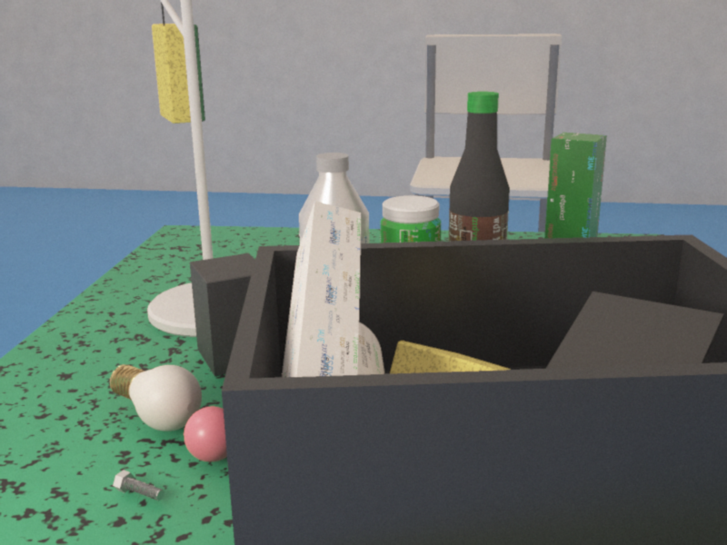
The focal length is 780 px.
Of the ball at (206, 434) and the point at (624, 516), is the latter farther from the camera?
No
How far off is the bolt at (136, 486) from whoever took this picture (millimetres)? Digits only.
536
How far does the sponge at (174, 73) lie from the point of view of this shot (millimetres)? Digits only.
854
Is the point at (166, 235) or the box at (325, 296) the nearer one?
box at (325, 296)
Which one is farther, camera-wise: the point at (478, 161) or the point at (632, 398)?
point at (478, 161)
